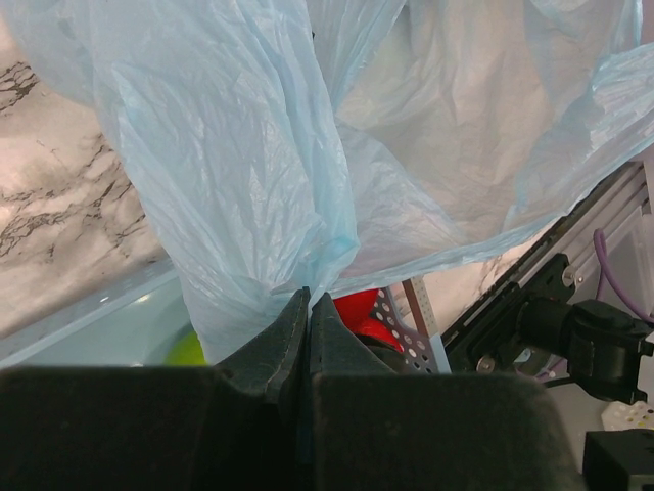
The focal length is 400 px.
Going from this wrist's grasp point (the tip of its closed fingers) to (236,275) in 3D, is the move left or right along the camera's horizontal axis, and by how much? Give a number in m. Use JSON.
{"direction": "left", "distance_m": 0.030}

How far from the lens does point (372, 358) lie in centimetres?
8.5

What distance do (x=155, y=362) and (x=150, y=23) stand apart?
0.23 metres

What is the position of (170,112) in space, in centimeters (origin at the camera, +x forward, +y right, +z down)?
(16.3, -6.6, -5.7)

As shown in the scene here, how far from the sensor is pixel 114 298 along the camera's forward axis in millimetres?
271

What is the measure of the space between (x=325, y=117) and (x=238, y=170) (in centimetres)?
4.3

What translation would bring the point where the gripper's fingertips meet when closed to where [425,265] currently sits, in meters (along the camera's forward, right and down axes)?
(0.047, 0.053, -0.011)

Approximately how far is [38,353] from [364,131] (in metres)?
0.29

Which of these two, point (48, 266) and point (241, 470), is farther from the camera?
point (48, 266)

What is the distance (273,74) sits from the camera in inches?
6.56

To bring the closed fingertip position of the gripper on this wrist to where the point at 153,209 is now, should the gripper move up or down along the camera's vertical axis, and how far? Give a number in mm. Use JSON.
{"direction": "up", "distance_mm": 35}

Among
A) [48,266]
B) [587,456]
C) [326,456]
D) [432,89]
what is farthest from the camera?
[432,89]

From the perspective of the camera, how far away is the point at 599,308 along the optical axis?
42.4 cm

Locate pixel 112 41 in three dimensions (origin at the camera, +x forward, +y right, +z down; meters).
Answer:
(0.167, -0.091, -0.088)

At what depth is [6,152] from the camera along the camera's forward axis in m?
0.24

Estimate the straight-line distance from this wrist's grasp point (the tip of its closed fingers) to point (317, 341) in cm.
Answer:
5.4

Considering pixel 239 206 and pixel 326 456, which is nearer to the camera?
pixel 326 456

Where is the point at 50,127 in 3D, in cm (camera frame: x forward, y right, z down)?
(24.5, -17.3, -7.6)

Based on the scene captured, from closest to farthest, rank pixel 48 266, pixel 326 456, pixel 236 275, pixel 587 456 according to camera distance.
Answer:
pixel 326 456
pixel 236 275
pixel 587 456
pixel 48 266

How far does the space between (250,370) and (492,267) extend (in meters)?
0.44

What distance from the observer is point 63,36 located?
0.739ft

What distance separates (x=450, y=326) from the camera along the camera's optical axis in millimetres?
452

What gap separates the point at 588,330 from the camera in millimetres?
403

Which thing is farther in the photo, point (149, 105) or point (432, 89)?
point (432, 89)

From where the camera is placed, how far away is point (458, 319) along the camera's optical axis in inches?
17.97

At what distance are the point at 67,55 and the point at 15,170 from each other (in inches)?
2.98

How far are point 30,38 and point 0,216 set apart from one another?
0.11 meters
